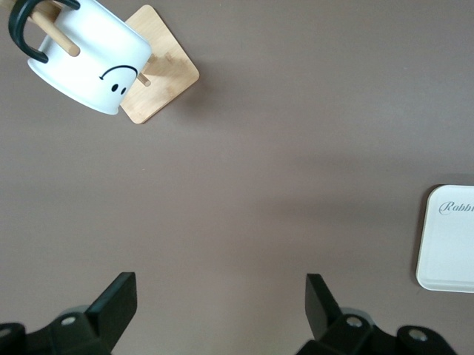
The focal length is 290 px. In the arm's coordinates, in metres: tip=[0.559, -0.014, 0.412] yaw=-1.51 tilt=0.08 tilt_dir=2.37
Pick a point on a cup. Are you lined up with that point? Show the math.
Cup: pixel (96, 78)
Going straight down, the gripper lands at: (246, 181)
Error right in the image ≈ -0.135 m
Error up in the image ≈ 0.148 m
Image right, in the arm's axes = (cos(yaw), sin(yaw)) = (cos(-1.51), sin(-1.51)) = (0.061, -0.998)
Image up, in the arm's axes = (-sin(yaw), cos(yaw)) = (0.998, 0.061)
Move = error right * image right + error up * image up = -0.135 * (0.061, -0.998) + 0.148 * (0.998, 0.061) = (0.139, 0.144) m
New position = tip + move = (0.559, -0.014) + (0.139, 0.144) = (0.698, 0.130) m
Length of the move = sqrt(0.139^2 + 0.144^2) = 0.200 m
Lined up (within 0.02 m)? 0.200 >= 0.02, so no
